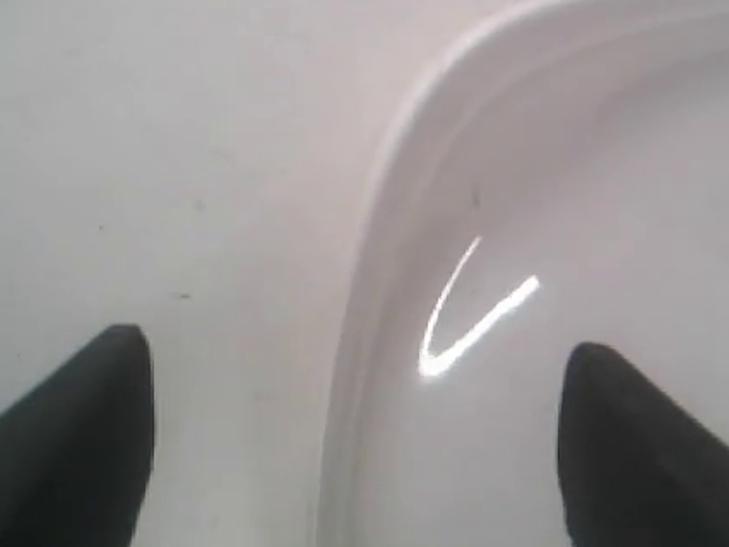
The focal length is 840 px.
Depth to the large white plate located at x=649, y=223, please. -> 22.0 centimeters
Which is farther from the spot the photo was taken from, the spot at x=233, y=89 or the spot at x=604, y=127? -> the spot at x=604, y=127
For this image, determine the depth of the spot at x=65, y=317. -> 16.7 centimeters
I want to know how far the spot at x=382, y=387 is from the camera. -> 20.9 centimeters
From the viewpoint of this shot, is the spot at x=183, y=65 under 30 centimeters away? Return a boolean. -> true
How far back from the lens is the spot at x=368, y=98? -> 17.6 centimeters
